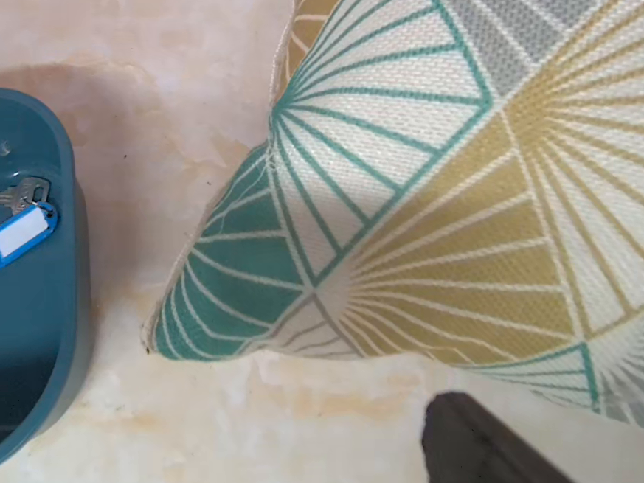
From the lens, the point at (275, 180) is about 7 in away.
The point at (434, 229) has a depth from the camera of 7 in.
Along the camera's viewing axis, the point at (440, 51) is 6 in out.
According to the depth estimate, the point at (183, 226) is 11 in from the camera.
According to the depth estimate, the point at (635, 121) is 6 in from the camera.
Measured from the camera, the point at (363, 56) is 6 in away.
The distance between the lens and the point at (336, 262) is 7 in.
